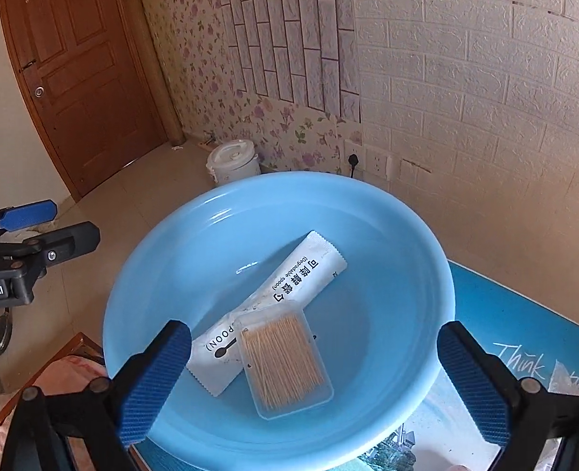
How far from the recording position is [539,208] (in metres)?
0.504

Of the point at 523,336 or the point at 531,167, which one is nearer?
the point at 523,336

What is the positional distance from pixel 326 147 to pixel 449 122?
19.11 inches

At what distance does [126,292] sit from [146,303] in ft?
0.072

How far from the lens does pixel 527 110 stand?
1.356 feet

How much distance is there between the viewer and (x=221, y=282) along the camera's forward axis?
0.306 metres

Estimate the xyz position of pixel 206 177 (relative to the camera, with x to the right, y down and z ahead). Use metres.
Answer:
(-0.484, -0.333, 1.622)

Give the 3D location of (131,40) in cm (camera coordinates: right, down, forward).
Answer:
(-117.7, -138.9, 153.2)

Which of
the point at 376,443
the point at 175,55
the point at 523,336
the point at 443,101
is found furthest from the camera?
the point at 175,55

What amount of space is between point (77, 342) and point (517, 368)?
736mm

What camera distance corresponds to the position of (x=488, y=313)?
9.40 inches

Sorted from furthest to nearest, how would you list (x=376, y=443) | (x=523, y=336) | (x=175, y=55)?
(x=175, y=55), (x=523, y=336), (x=376, y=443)

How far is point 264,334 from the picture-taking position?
24.7 centimetres

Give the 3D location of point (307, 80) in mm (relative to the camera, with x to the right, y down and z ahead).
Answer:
(51, -509, 864)

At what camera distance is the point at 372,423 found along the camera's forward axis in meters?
0.117

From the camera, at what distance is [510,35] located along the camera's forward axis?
0.343 meters

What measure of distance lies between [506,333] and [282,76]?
3.330 ft

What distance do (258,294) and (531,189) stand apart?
649 mm

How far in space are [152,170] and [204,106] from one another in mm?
627

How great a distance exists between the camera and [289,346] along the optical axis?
0.778 ft

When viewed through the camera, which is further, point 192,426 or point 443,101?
point 443,101

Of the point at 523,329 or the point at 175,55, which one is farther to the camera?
the point at 175,55

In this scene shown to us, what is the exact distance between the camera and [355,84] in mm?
735
